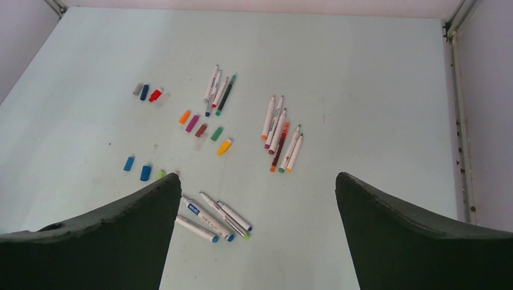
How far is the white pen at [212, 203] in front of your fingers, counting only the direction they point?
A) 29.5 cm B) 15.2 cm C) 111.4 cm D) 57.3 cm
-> B) 15.2 cm
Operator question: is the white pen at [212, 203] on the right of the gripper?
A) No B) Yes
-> A) No
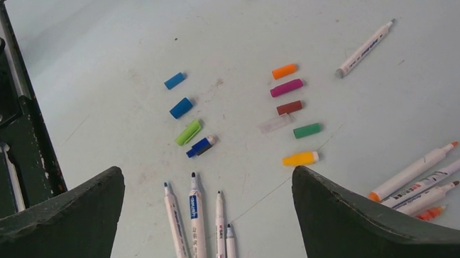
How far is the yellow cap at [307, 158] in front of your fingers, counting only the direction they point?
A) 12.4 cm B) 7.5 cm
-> A) 12.4 cm
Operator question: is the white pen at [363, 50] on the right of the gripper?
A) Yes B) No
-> A) Yes
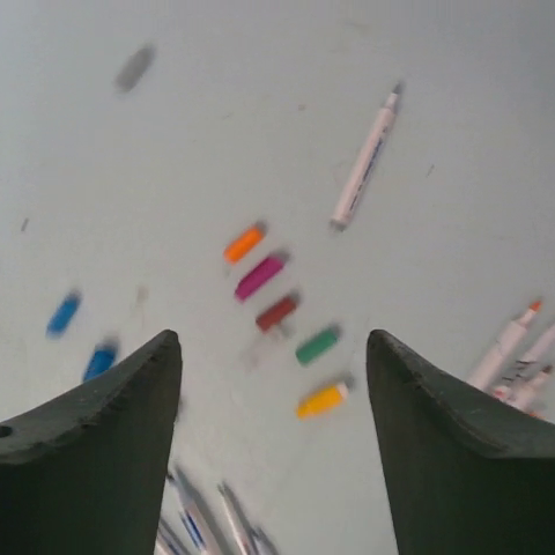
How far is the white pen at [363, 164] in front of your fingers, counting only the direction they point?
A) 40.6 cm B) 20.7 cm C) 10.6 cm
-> B) 20.7 cm
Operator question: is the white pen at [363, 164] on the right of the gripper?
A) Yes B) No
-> A) Yes
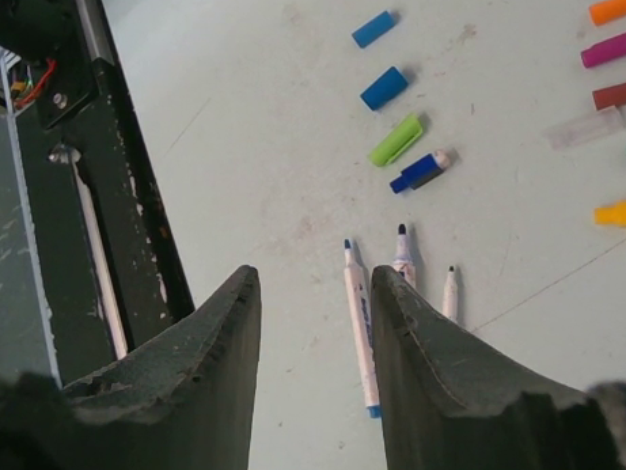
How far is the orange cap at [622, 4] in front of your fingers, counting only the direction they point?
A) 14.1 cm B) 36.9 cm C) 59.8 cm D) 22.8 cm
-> D) 22.8 cm
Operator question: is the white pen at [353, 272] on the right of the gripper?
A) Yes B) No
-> A) Yes
